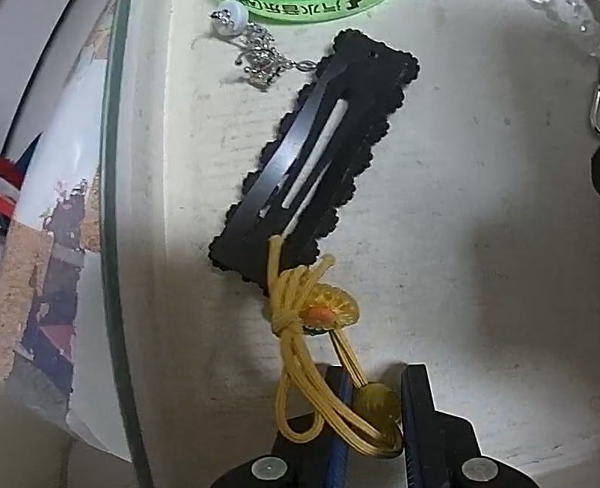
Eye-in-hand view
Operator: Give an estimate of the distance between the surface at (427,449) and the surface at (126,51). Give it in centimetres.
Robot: about 12.5 cm
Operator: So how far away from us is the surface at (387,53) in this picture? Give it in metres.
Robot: about 0.130 m
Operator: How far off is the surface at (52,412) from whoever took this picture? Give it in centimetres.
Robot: about 14.5 cm
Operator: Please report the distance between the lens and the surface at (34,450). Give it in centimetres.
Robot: about 62.1 cm
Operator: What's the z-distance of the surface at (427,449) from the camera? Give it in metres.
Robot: about 0.080 m
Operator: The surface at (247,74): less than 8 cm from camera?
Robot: no
